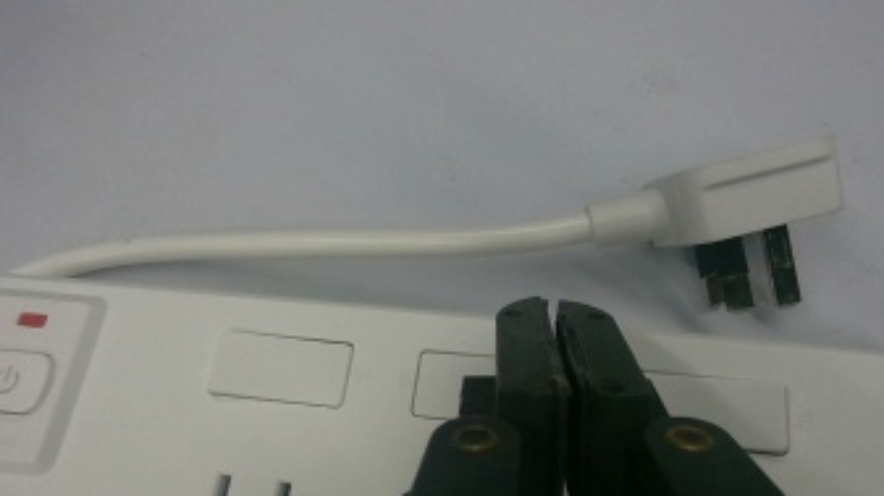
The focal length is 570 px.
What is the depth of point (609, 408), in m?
0.072
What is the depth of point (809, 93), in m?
0.159
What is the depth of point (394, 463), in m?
0.112
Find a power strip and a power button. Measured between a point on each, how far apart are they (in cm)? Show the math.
Power strip: at (163, 413), depth ≈ 11.8 cm
Power button: at (9, 376), depth ≈ 12.0 cm
Offset across the image ≈ 3.5 cm
Depth offset = 12.0 - 11.8 = 0.2 cm
Distance = √(offset across the image² + depth offset²) = √(3.5² + 0.2²) = 3.5 cm
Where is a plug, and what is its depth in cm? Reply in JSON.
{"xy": [720, 203], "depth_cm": 11.5}
